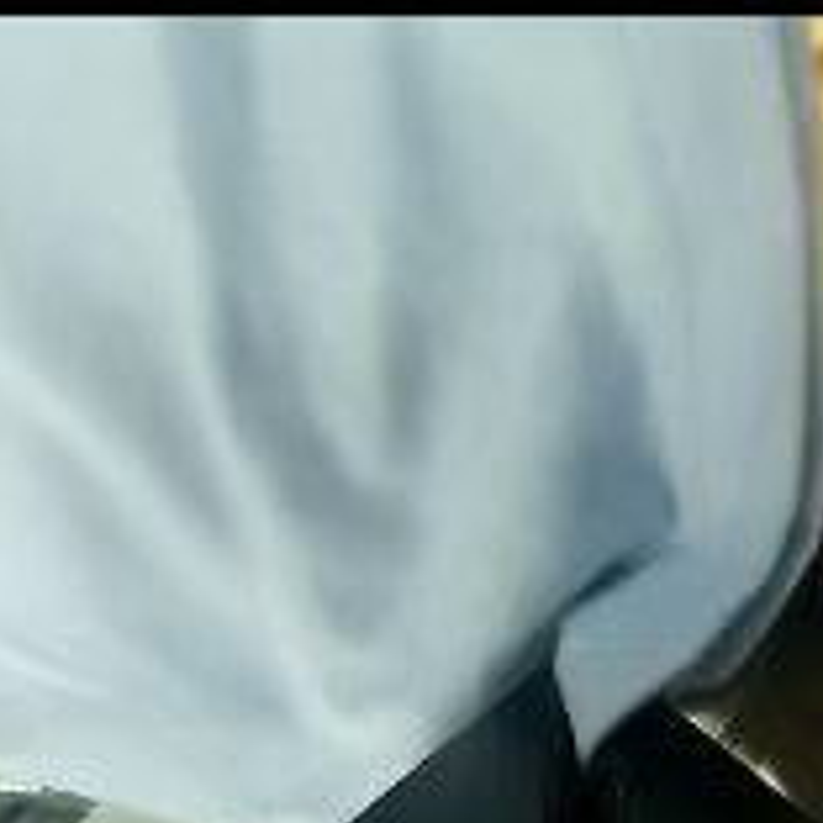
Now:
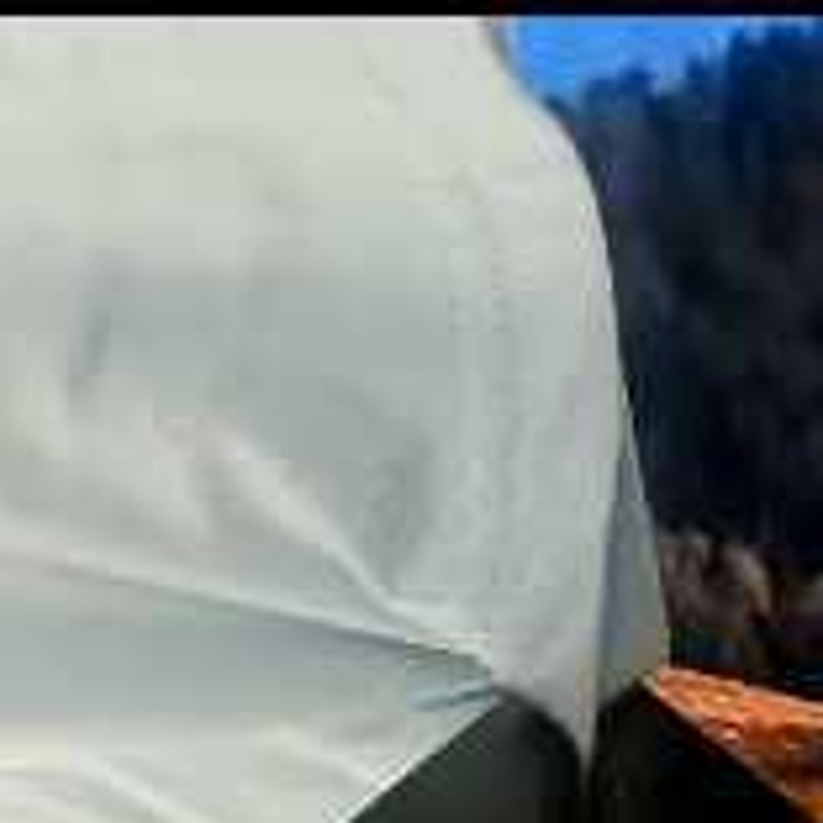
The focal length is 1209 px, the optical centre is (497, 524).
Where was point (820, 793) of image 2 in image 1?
out of view
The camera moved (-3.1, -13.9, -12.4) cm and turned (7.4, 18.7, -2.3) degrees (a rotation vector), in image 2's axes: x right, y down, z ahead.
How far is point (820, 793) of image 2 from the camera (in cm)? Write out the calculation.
In image 1: out of view, so can't triangulate
Depth by eye ~ 23.9 cm
